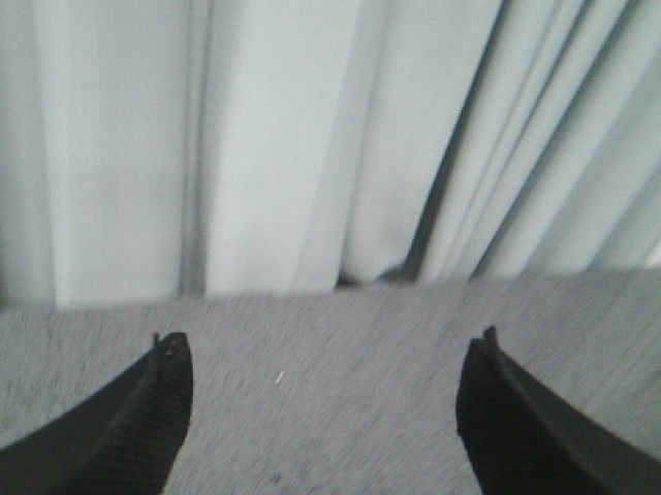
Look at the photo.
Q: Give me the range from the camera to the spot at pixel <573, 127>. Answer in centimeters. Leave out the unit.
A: 49.9
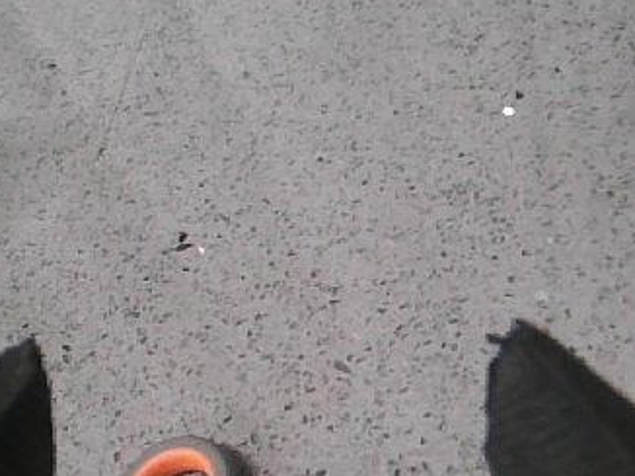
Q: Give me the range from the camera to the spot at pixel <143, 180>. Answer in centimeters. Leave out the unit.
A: 39.8
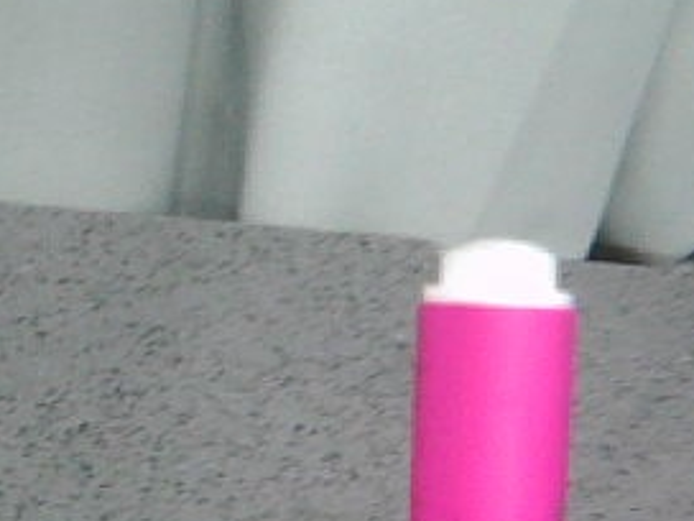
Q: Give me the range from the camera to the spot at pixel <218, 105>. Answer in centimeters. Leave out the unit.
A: 41.4
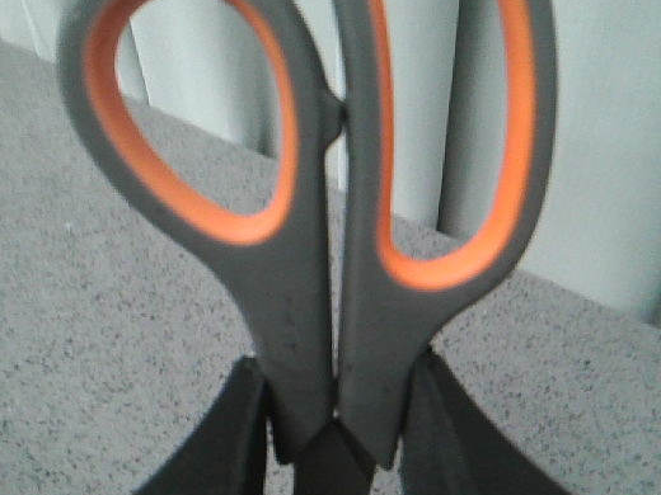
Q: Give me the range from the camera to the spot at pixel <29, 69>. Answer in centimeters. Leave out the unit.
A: 54.4
